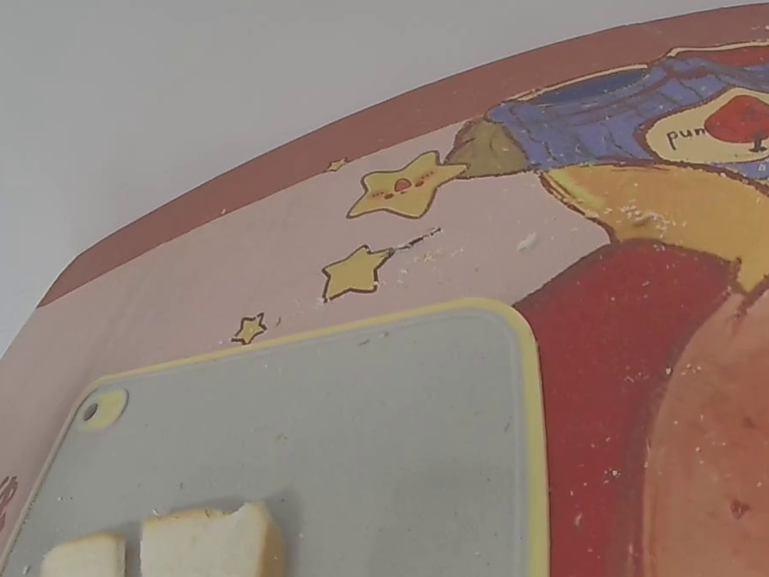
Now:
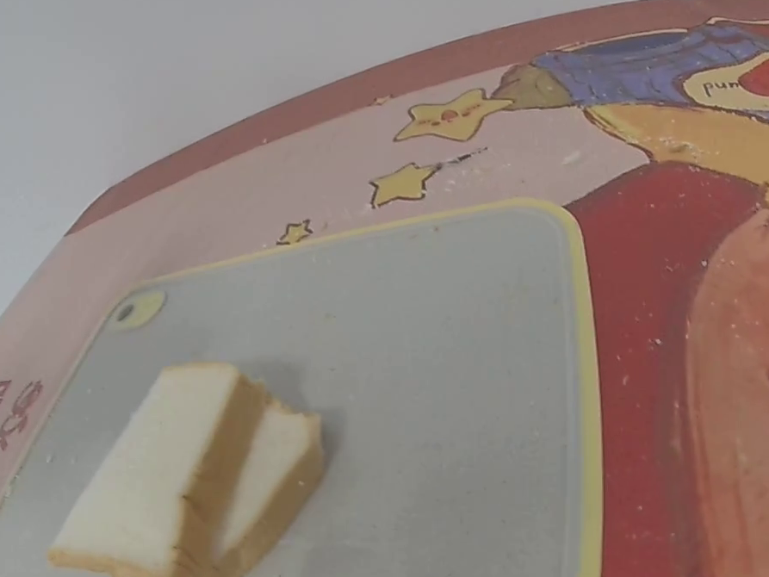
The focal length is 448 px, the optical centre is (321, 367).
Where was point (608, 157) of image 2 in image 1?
[565, 237]
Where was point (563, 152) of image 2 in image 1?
[518, 233]
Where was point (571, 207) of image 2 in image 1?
[524, 305]
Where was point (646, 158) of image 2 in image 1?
[606, 236]
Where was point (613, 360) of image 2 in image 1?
[565, 497]
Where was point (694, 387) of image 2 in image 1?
[650, 528]
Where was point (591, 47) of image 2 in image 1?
[546, 96]
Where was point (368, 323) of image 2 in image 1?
[318, 448]
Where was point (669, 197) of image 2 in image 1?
[631, 286]
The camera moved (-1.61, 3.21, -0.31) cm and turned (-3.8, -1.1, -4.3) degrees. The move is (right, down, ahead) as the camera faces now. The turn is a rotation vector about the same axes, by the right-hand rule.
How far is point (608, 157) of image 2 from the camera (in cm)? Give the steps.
Match in image 1: (565, 237)
Lens distortion: too large to triangulate
Depth: about 15.0 cm
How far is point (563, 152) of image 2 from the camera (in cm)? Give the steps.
Match in image 1: (518, 233)
Lens distortion: too large to triangulate
Depth: about 16.5 cm
